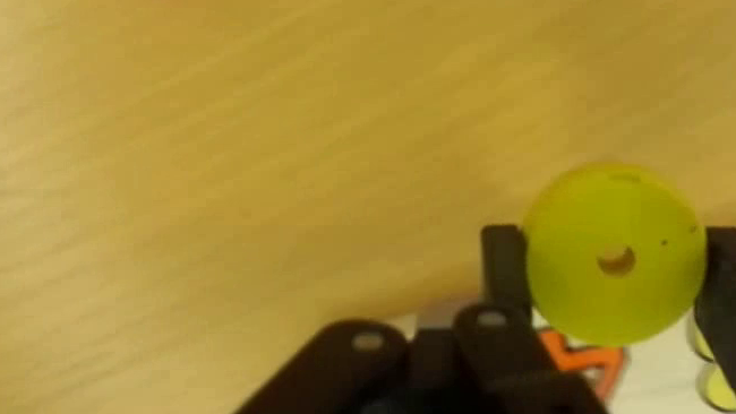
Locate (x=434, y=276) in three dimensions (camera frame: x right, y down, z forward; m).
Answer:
(0.018, 0.019, 0.226)

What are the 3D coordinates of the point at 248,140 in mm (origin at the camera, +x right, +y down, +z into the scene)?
(-30, -17, 214)

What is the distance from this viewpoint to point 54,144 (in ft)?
0.712

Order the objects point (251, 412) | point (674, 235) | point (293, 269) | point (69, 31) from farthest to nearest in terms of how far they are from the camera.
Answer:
point (293, 269), point (69, 31), point (674, 235), point (251, 412)

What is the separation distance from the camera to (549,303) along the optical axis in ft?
0.516

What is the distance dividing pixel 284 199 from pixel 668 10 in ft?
0.357

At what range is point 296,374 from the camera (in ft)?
0.372

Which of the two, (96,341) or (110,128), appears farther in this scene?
(96,341)

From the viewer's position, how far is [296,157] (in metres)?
0.216

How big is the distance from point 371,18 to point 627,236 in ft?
0.283

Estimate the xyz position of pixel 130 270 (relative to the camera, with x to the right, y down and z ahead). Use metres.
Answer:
(-0.062, 0.017, 0.229)

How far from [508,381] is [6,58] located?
15.9 cm

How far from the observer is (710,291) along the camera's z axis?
0.157m

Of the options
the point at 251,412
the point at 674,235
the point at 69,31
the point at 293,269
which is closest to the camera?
the point at 251,412

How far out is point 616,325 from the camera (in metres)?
0.156

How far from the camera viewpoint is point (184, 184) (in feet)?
0.720

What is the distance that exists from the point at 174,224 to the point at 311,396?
0.124 meters

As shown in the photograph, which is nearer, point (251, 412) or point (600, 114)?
point (251, 412)

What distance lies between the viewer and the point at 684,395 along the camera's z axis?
0.223 m

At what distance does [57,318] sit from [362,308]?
81mm

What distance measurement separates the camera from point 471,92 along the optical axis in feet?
0.680

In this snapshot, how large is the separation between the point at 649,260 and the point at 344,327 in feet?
0.211

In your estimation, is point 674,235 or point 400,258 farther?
point 400,258
